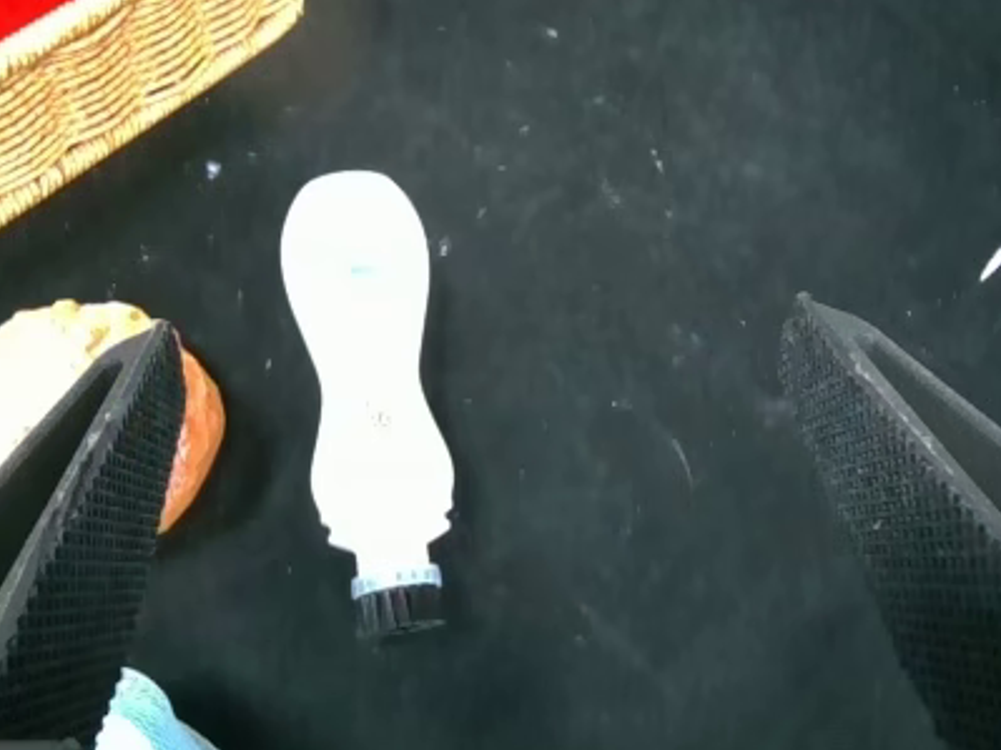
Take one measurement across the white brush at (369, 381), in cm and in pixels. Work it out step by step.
Physical size ≈ 14.8 cm
Opposite edges: (344, 171), (399, 632)
Size in the image = sqrt((399 - 344)^2 + (632 - 171)^2) = 464 px
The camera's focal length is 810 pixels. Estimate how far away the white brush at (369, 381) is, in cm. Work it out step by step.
Distance from the camera = focal length * physical size / size in the image = 810 * 14.8 / 464 = 25.8 cm
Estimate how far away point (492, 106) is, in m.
0.332
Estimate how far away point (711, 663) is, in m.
0.258
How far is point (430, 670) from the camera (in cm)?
24.7
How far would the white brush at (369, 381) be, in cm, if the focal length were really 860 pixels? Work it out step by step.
Distance from the camera = focal length * physical size / size in the image = 860 * 14.8 / 464 = 27.4 cm
